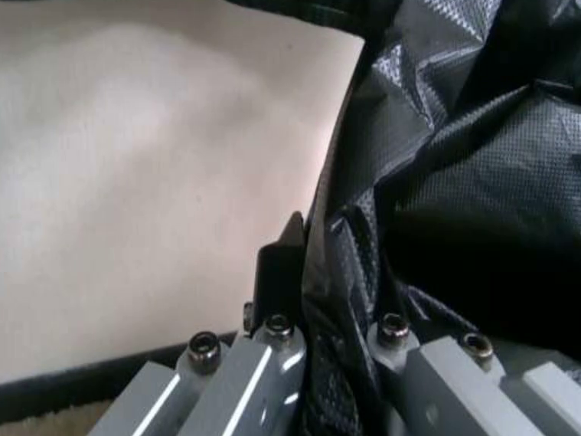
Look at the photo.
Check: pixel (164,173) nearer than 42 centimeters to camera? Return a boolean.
True

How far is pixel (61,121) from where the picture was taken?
About 24.8 centimeters.

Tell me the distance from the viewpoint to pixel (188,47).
About 26.0 centimeters.

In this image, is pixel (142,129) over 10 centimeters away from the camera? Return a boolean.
True

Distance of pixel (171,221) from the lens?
About 33.4 centimeters.

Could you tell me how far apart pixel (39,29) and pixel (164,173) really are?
About 11.3 centimeters.

